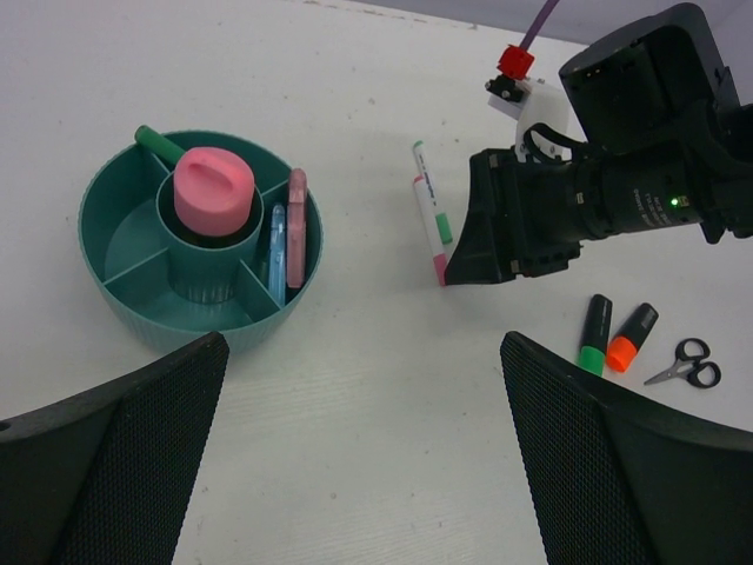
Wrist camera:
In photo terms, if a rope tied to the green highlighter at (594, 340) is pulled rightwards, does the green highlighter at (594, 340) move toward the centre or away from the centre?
away from the centre
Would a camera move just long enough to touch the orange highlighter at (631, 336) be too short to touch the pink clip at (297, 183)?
no
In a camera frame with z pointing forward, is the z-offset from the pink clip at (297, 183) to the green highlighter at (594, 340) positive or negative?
positive
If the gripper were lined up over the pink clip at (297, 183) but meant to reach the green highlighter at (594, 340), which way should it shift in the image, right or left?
right
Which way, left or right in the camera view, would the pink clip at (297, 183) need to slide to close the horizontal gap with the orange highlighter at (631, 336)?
right
